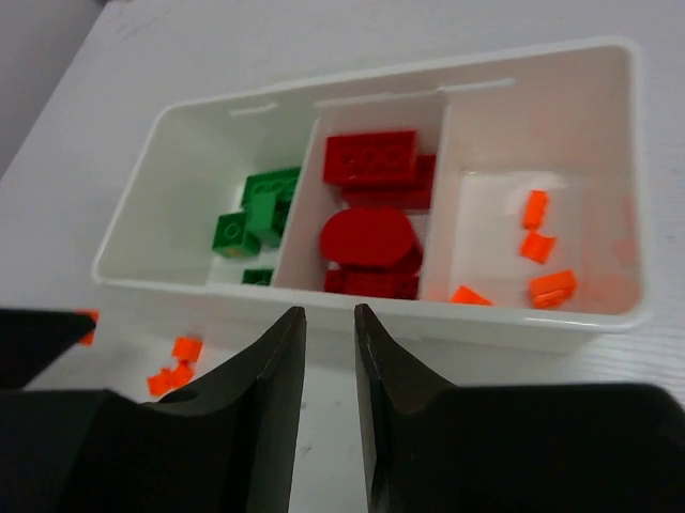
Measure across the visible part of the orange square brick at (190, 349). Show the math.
Real span: about 1.9 cm
Edges: (175, 346), (200, 352)
Span in pixels = sqrt((200 - 175)^2 + (352 - 346)^2) = 26 px
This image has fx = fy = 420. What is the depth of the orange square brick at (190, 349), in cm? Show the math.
Distance = focal length * real span / span in pixels = 420 * 1.9 / 26 = 30.7 cm
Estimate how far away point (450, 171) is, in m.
0.250
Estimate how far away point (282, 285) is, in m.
0.244
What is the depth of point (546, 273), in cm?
24.9
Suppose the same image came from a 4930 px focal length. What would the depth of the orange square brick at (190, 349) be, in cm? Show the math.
Distance = focal length * real span / span in pixels = 4930 * 1.9 / 26 = 360.3 cm
